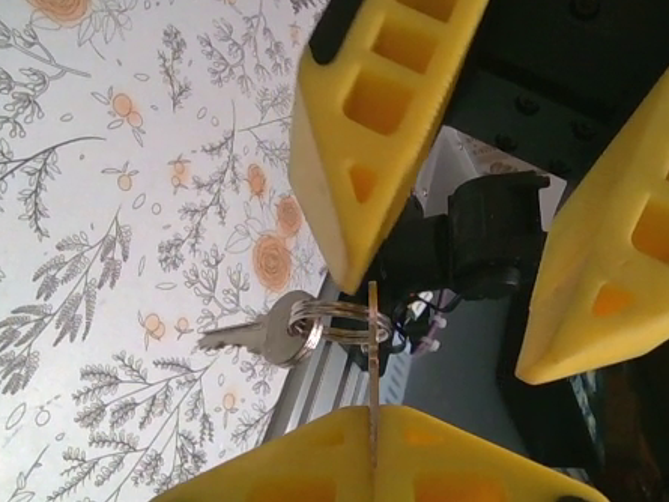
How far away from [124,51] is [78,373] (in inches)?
6.68

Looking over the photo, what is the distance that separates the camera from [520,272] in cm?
42.2

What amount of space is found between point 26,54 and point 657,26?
0.863 ft

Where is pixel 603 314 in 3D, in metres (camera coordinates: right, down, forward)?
(0.043, 0.010, 0.091)

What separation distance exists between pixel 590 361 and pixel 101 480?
24.5 centimetres

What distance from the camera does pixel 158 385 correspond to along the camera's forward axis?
11.98 inches

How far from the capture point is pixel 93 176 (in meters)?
0.290

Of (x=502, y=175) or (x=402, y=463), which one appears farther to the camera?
(x=502, y=175)

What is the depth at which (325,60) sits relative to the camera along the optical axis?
10.1 cm

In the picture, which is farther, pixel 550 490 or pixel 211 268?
pixel 211 268

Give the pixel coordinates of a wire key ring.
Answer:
[320,311]

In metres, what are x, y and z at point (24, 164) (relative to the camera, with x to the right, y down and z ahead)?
(-0.137, -0.038, 0.262)

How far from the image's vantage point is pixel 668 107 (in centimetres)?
9.7

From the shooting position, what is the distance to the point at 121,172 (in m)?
0.304

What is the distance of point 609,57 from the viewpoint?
128 mm

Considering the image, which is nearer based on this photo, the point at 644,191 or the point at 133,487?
the point at 644,191

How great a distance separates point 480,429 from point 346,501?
629mm

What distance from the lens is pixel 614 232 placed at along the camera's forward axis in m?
0.094
